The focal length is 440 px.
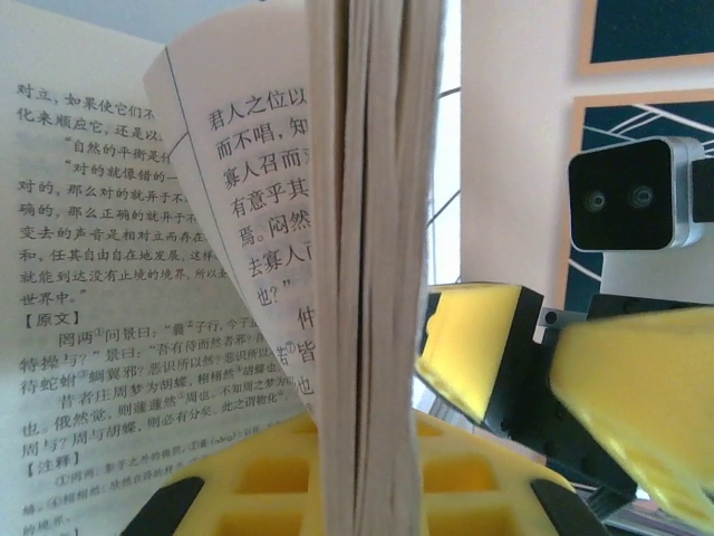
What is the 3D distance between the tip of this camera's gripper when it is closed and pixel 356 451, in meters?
0.038

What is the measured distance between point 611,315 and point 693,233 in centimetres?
4.0

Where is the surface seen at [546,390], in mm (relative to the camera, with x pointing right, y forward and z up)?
(80, 183, -50)

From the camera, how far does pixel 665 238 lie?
161 millimetres

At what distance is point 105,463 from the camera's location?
130 mm

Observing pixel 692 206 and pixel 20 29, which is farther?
pixel 692 206

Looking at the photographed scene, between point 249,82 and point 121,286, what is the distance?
0.076m

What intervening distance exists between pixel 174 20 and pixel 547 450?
201mm

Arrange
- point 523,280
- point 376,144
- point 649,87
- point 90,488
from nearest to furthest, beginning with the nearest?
point 376,144 < point 90,488 < point 649,87 < point 523,280

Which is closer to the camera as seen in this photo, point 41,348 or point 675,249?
point 41,348

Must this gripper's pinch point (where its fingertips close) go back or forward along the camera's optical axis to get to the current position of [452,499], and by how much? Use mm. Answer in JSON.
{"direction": "back", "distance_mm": 34}

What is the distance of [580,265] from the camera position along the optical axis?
20.61 inches

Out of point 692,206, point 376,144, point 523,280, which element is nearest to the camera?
point 376,144

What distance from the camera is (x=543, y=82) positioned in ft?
1.495

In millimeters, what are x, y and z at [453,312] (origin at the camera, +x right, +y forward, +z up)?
(37, 164, -15)

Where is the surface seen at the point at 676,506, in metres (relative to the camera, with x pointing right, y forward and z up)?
(0.077, 0.105, -0.057)

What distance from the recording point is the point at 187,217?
0.145 m

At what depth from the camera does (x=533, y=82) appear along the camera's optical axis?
458 mm

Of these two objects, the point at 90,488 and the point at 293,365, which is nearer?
the point at 293,365

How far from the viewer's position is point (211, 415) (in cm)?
16.3

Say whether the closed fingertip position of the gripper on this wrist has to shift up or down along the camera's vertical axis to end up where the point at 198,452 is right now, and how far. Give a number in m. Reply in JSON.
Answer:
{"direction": "down", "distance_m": 0.032}

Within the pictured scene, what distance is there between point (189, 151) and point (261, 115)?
18mm

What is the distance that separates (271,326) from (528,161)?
1.573ft

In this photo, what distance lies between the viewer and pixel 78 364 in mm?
119

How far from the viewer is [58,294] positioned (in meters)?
0.113

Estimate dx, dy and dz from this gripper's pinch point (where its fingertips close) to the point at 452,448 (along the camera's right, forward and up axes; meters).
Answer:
(0.015, -0.021, 0.005)
